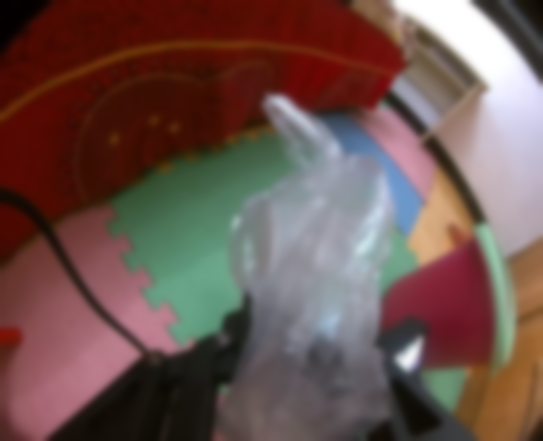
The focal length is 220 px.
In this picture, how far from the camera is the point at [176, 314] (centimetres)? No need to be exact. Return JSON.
{"answer_cm": 25}

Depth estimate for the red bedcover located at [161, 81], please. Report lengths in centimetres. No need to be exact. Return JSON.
{"answer_cm": 21}

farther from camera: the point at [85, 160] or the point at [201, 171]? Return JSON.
{"answer": "point at [201, 171]"}

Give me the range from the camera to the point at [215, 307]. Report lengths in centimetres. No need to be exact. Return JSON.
{"answer_cm": 27}

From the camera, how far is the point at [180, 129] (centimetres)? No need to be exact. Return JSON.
{"answer_cm": 30}

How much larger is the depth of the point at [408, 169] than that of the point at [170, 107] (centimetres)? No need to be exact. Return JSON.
{"answer_cm": 58}

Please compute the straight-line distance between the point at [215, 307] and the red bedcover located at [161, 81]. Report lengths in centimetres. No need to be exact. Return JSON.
{"answer_cm": 30}

